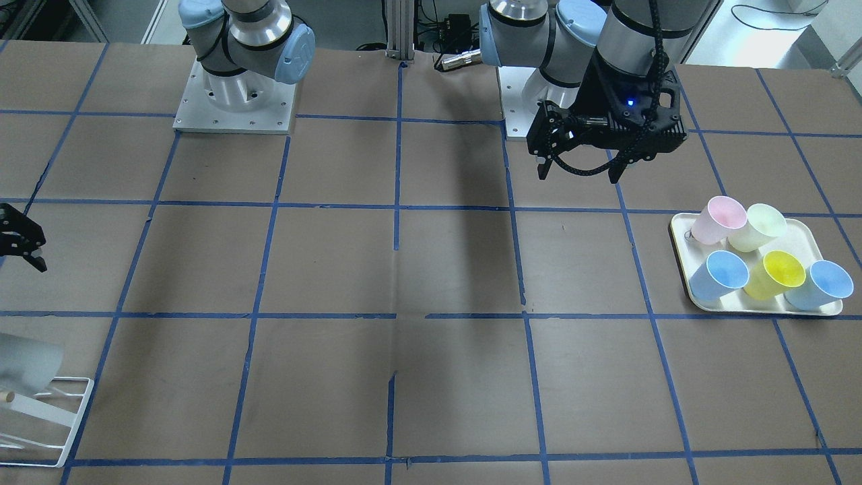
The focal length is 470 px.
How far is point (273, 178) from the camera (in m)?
0.993
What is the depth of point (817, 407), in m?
0.804
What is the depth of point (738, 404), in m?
0.800
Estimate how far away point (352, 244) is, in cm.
92.2
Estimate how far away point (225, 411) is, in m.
0.755
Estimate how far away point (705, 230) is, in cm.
92.3
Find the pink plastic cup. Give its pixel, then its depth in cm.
(721, 215), 94.2 cm
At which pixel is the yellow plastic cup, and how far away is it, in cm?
(778, 272), 88.4 cm
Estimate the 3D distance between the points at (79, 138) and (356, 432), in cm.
88.4
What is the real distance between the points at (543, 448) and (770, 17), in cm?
311.9
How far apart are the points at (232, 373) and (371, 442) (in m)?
0.263
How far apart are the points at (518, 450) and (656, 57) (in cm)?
59.7
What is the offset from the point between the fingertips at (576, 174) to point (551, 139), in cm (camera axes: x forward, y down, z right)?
-3.9, -3.7, -4.2
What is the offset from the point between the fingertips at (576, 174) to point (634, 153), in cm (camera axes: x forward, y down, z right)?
-4.9, -1.8, 5.3
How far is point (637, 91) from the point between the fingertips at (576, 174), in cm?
17.0
